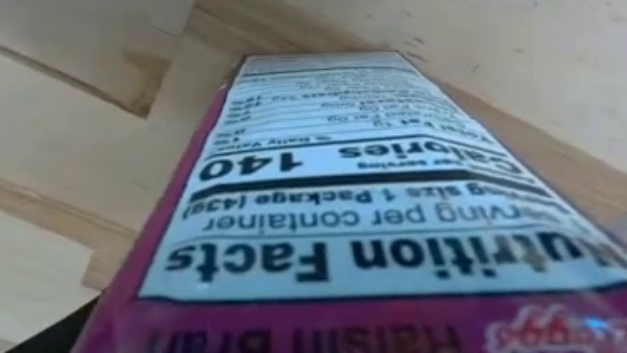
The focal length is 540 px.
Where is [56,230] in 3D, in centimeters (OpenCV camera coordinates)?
(-7.5, 1.6, 15.4)

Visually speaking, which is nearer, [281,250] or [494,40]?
[281,250]

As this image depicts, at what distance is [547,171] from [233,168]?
0.11 metres

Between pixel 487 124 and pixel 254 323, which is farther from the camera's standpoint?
pixel 487 124

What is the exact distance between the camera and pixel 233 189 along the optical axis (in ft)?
0.21

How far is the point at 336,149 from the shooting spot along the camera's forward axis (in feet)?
0.25

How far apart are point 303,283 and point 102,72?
0.363 feet

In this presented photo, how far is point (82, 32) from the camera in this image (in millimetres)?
134

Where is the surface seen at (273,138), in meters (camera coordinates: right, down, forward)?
(-0.006, -0.006, 0.081)

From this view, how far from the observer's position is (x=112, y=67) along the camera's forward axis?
0.451 feet

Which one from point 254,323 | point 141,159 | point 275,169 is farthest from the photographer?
point 141,159

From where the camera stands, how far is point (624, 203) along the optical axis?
0.516 ft

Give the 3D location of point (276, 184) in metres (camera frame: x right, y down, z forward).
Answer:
(-0.005, 0.001, 0.066)

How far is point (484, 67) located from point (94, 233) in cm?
11.7

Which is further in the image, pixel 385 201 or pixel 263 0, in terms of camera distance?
pixel 263 0

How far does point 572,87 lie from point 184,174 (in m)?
0.11

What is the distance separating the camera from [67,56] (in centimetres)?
13.6

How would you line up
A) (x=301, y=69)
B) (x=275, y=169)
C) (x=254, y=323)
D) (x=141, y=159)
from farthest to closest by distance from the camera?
1. (x=141, y=159)
2. (x=301, y=69)
3. (x=275, y=169)
4. (x=254, y=323)

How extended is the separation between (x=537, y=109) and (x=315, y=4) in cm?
6.5

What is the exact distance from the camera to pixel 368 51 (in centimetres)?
13.9

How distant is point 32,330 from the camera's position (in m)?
0.17

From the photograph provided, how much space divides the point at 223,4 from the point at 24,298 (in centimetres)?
10.8

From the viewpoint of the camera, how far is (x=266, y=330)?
4.4 cm
